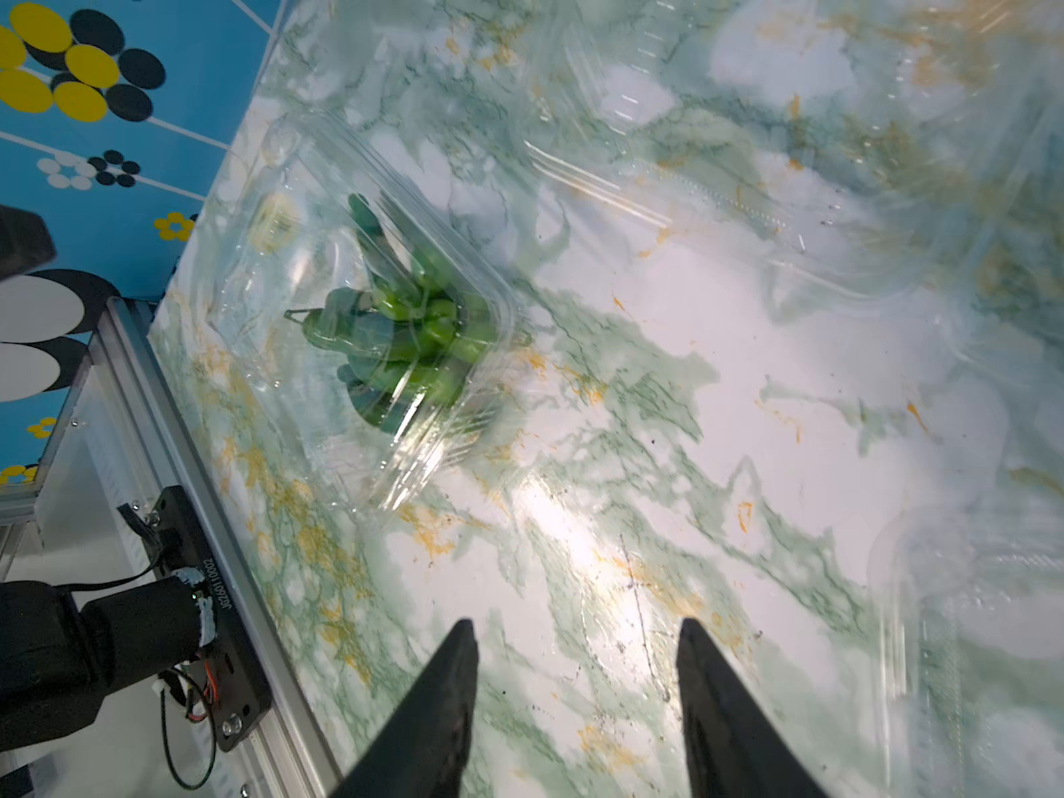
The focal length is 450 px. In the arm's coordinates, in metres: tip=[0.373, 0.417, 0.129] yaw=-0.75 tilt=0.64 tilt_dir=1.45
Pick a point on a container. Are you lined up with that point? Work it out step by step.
Container: pixel (360, 314)
Spot straight below the gripper: (664, 526)
Gap right in the picture ≈ -0.161 m
Gap up in the picture ≈ 0.095 m
Picture right, in the arm's axes = (cos(yaw), sin(yaw)) = (cos(-0.75), sin(-0.75)) = (0.732, -0.682)
Picture up, in the arm's axes = (-sin(yaw), cos(yaw)) = (0.682, 0.732)
Move = gap right * picture right + gap up * picture up = -0.161 * (0.732, -0.682) + 0.095 * (0.682, 0.732) = (-0.053, 0.179) m
New position = tip + move = (0.373, 0.417) + (-0.053, 0.179) = (0.320, 0.596) m
Length of the move = sqrt((-0.053)^2 + 0.179^2) = 0.187 m
Lined up (within 0.02 m)? 0.187 >= 0.02, so no
